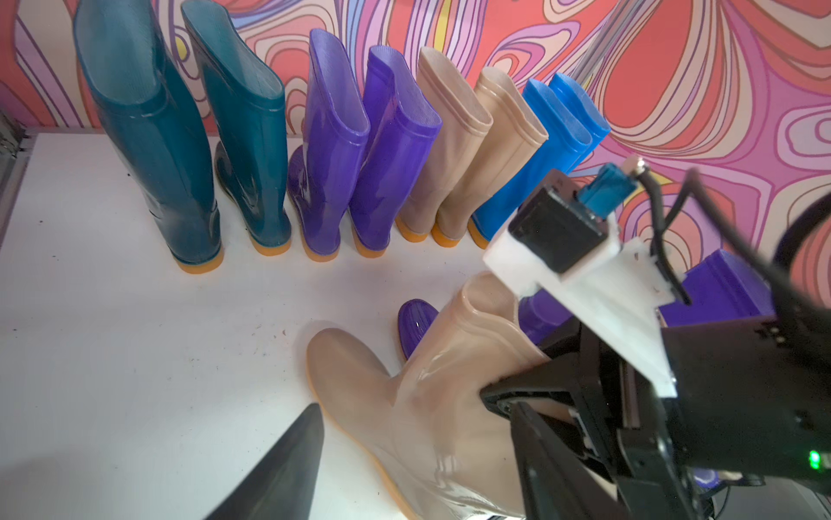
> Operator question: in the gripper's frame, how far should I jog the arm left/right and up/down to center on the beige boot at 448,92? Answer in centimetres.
The sideways and vertical offset from the gripper's axis to the beige boot at 448,92 is 4.1 centimetres right and 9.4 centimetres up.
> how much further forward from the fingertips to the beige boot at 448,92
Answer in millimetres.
362 millimetres more.
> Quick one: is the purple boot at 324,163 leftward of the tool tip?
Yes.
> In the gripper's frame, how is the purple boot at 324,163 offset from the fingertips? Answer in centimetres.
The gripper should go 10.4 centimetres left, 2.7 centimetres up and 27.4 centimetres forward.
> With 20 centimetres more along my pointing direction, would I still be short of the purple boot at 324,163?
Yes.
